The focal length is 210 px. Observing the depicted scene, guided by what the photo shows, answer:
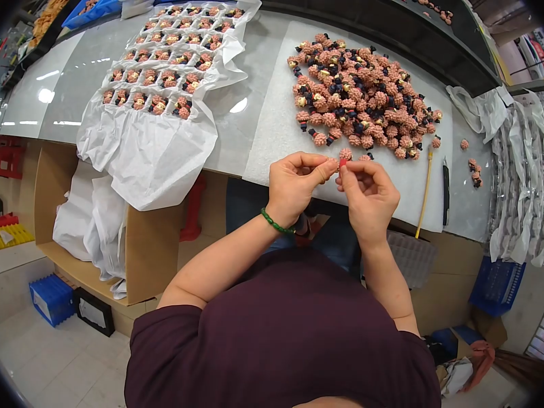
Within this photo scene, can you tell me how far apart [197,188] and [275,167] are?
70.6 cm

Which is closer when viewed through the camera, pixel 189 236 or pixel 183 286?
pixel 183 286

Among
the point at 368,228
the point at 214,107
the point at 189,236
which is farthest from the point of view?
the point at 189,236

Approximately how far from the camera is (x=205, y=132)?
289 mm

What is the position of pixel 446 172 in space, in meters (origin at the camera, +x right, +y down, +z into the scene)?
(0.347, -0.062, 0.305)

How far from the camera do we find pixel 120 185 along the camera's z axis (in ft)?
0.80

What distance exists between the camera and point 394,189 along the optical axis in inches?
8.39

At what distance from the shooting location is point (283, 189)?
250 millimetres

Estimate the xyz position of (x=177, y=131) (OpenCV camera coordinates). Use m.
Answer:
(-0.134, -0.103, 0.264)

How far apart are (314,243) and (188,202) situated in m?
0.57

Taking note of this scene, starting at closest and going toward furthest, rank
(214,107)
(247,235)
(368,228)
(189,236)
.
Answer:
(368,228)
(247,235)
(214,107)
(189,236)

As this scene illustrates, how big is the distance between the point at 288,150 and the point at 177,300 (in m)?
0.27

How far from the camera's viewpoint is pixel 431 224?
313 millimetres

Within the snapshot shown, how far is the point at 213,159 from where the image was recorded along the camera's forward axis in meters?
0.31

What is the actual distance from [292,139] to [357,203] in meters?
0.14

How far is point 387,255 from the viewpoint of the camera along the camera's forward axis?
0.25 m

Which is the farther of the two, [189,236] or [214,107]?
[189,236]

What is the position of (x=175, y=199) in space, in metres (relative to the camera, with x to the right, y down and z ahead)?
(-0.134, -0.006, 0.267)

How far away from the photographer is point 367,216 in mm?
225

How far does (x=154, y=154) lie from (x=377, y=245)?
327mm

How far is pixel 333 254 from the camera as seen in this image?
49.3 cm

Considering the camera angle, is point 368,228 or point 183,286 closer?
point 368,228

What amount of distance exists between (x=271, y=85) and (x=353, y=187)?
0.687 feet
